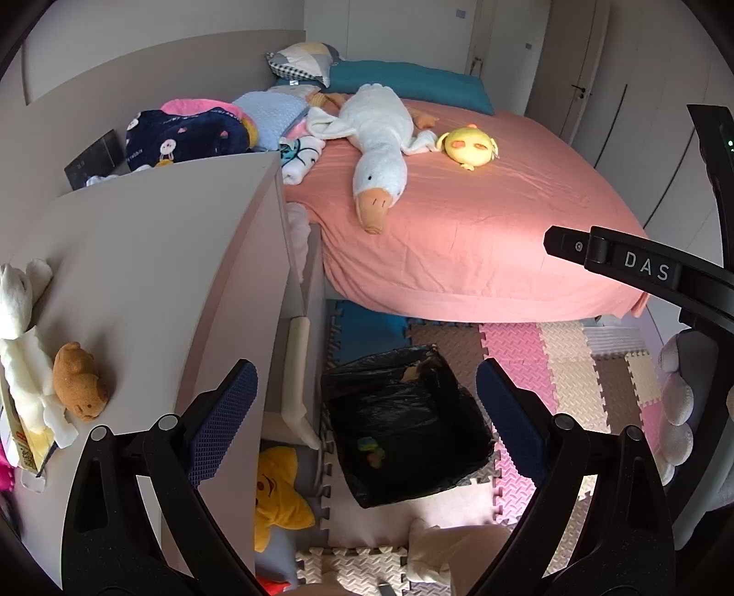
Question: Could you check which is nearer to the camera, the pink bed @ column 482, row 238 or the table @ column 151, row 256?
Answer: the table

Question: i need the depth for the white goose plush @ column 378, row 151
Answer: approximately 0.683 m

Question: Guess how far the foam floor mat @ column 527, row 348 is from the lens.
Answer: approximately 0.971 m

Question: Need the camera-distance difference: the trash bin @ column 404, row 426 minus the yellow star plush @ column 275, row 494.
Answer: approximately 0.188 m

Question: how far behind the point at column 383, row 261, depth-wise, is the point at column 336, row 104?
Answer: approximately 0.461 m

